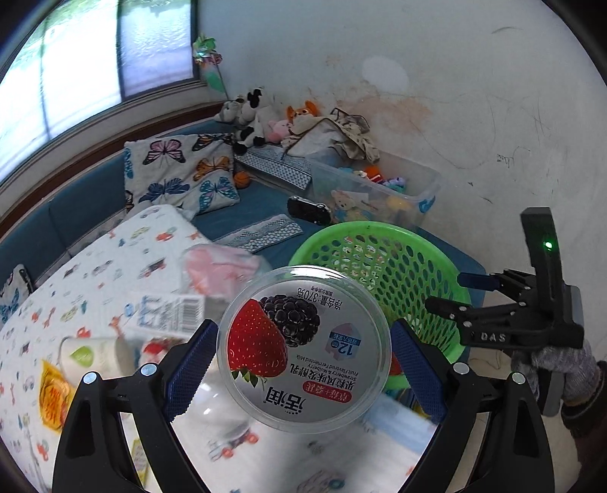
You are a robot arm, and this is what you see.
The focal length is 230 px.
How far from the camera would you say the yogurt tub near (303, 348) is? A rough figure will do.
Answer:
10 centimeters
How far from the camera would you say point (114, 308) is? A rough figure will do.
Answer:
26 centimeters
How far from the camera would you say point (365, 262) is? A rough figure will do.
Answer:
42 centimeters
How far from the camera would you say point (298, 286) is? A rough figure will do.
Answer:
11 centimeters
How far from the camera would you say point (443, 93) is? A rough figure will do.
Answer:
54 centimeters
